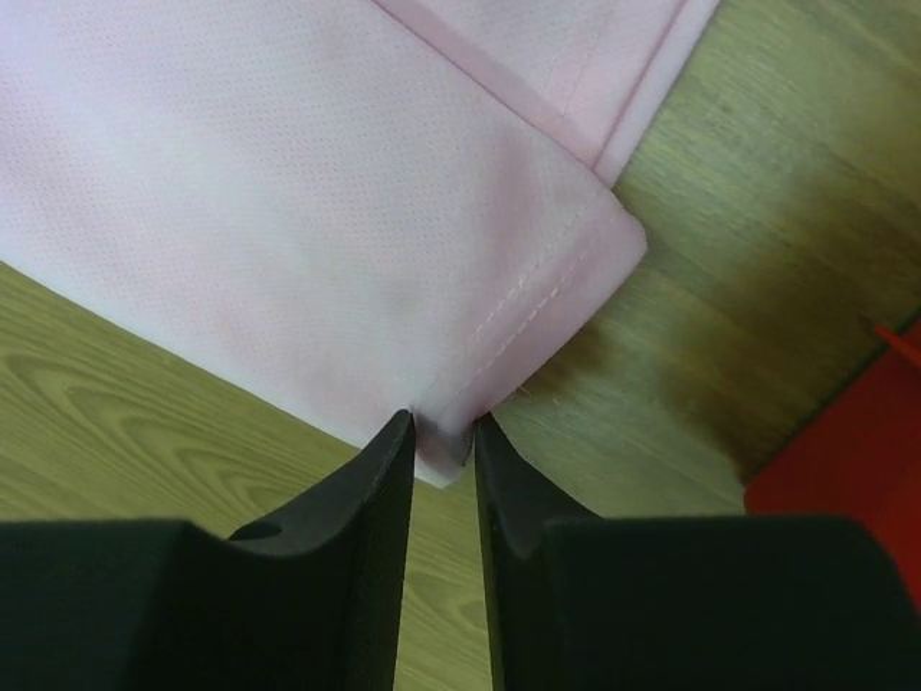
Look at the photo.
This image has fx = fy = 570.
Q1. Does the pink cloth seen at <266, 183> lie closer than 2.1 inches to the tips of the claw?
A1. No.

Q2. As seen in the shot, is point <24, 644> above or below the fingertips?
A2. Below.

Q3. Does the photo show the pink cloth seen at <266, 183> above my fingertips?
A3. Yes.

